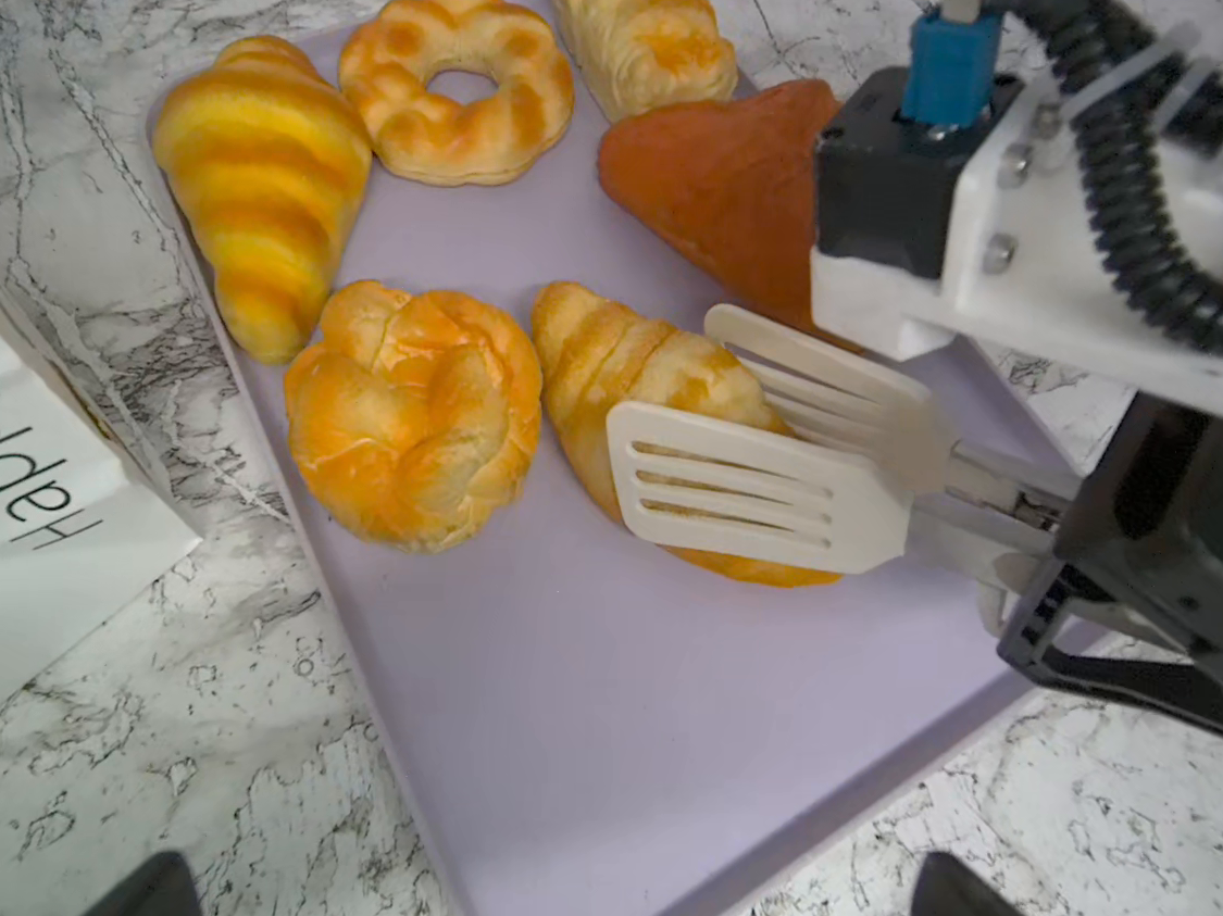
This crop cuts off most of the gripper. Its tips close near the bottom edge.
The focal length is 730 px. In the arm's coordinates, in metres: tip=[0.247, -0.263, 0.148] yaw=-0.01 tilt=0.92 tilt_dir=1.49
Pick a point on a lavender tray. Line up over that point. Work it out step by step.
Lavender tray: at (641, 726)
Going straight down, the gripper lands at: (499, 872)
Error right in the picture ≈ 0.047 m
Error up in the picture ≈ 0.039 m
Picture right, in the arm's axes = (cos(yaw), sin(yaw)) = (cos(-0.01), sin(-0.01)) = (1.000, -0.010)
Picture up, in the arm's axes = (-sin(yaw), cos(yaw)) = (0.010, 1.000)
Move = error right × picture right + error up × picture up = 0.047 × (1.000, -0.010) + 0.039 × (0.010, 1.000) = (0.047, 0.039) m
Target = tip + move = (0.247, -0.263) + (0.047, 0.039) = (0.294, -0.224) m
Distance to move = √(0.047² + 0.039²) = 0.061 m
Lined up before the move (within 0.02 m)? 0.061 ≥ 0.02, so no
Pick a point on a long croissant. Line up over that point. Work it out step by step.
Long croissant: at (258, 138)
Going straight down, the gripper lands at: (499, 872)
Error right in the picture ≈ -0.094 m
Error up in the picture ≈ 0.230 m
Picture right, in the arm's axes = (cos(yaw), sin(yaw)) = (cos(-0.01), sin(-0.01)) = (1.000, -0.010)
Picture up, in the arm's axes = (-sin(yaw), cos(yaw)) = (0.010, 1.000)
Move = error right × picture right + error up × picture up = -0.094 × (1.000, -0.010) + 0.230 × (0.010, 1.000) = (-0.092, 0.231) m
Target = tip + move = (0.247, -0.263) + (-0.092, 0.231) = (0.155, -0.032) m
Distance to move = √((-0.092)² + 0.231²) = 0.249 m
Lined up before the move (within 0.02 m)? 0.249 ≥ 0.02, so no
